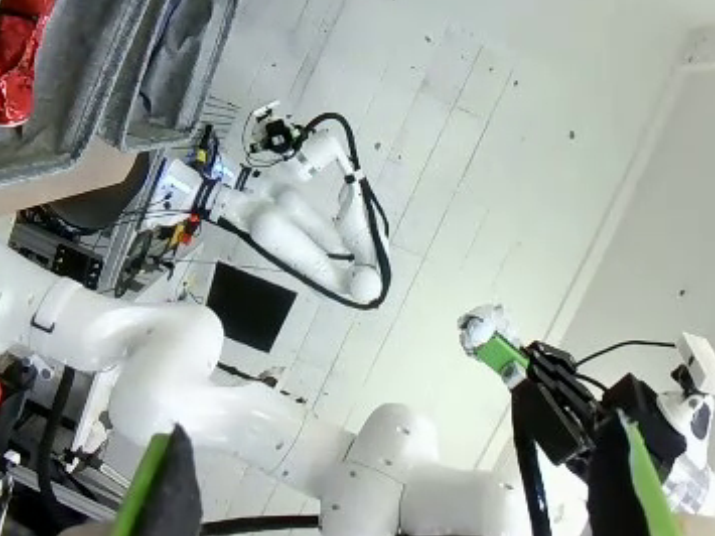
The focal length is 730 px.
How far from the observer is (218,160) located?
2417 mm

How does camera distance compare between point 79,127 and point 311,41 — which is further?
point 311,41

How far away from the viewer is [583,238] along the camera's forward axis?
12.782 feet

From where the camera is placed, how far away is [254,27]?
12.124ft

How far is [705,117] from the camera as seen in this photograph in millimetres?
3238

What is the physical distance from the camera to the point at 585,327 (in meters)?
3.694

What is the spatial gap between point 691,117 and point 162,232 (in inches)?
103.67

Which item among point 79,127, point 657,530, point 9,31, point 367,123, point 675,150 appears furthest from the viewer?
point 367,123

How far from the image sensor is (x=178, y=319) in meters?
0.985

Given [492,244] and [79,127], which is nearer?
[79,127]

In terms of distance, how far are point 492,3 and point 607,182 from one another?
3.802 ft

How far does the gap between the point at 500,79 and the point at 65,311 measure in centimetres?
324.5

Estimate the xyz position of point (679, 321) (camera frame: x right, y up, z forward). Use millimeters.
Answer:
(1324, -224, 2806)

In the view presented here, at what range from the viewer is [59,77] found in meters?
0.625

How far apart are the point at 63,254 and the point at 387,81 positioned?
2232mm

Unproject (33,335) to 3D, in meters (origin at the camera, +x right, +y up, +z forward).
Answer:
(-0.439, -0.093, 0.923)

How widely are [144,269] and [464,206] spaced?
206.9 cm

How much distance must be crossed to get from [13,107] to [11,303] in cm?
46.3

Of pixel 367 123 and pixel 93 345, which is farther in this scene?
pixel 367 123

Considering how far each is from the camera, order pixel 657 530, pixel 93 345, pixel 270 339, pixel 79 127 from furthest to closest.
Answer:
pixel 270 339, pixel 93 345, pixel 79 127, pixel 657 530

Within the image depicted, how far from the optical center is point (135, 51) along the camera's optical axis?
2.315 ft

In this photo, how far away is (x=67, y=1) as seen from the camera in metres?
0.597

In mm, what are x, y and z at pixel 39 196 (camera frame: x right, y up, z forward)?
(-366, 81, 785)
